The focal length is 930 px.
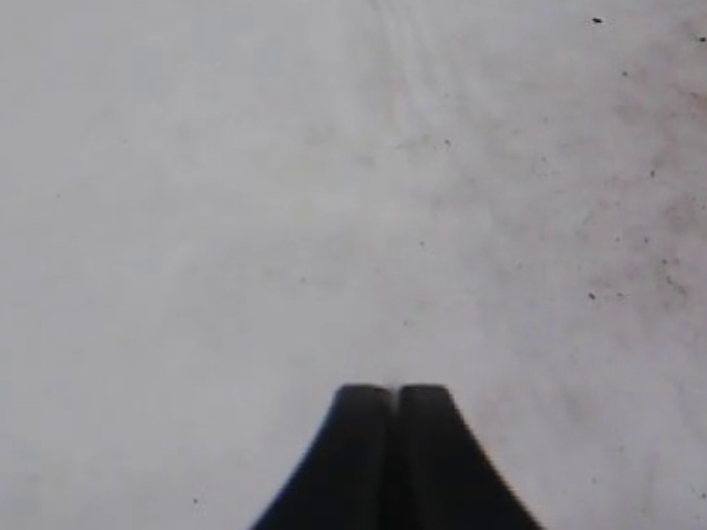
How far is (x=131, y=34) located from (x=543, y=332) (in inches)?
6.85

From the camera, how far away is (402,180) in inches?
10.55

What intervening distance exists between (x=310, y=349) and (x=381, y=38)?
123 millimetres

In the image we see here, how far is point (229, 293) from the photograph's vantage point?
0.246 metres

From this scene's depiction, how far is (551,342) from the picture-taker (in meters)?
0.233

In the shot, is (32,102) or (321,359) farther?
(32,102)

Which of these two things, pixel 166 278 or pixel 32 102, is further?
pixel 32 102

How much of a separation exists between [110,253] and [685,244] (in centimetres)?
15.6

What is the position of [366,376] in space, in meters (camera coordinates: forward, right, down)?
(0.229, 0.003, 0.027)

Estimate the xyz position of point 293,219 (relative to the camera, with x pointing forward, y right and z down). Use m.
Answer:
(0.260, -0.017, -0.013)

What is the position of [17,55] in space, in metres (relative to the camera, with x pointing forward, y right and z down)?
(0.308, -0.111, -0.070)

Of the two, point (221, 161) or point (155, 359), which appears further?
point (221, 161)

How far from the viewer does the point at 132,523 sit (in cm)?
20.9

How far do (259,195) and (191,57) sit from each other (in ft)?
0.222

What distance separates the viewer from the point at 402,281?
0.806 ft

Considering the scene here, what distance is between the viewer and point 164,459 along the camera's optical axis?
0.218 m

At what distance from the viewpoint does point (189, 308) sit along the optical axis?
0.798 feet

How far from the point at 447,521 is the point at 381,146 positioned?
201 mm

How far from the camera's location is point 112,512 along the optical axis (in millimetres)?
211

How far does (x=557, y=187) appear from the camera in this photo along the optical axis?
10.43 inches

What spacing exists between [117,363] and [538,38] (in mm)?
172
